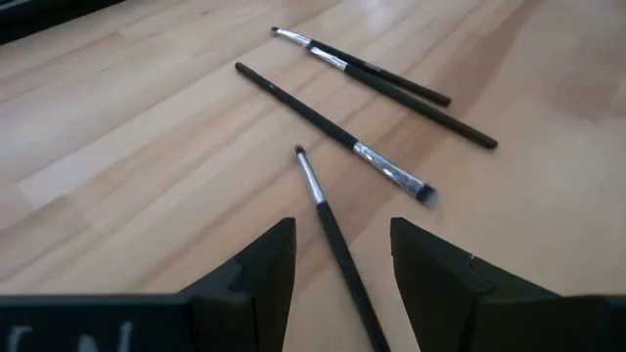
1. How far does the arm still need to advance before the fingertips are even with the slim dark-handled brush located at column 328, row 230?
1: 29 millimetres 2: 19 millimetres
1: 29 millimetres
2. sideways move needed to align with the slim dark-handled brush located at column 328, row 230?
left: 5 millimetres
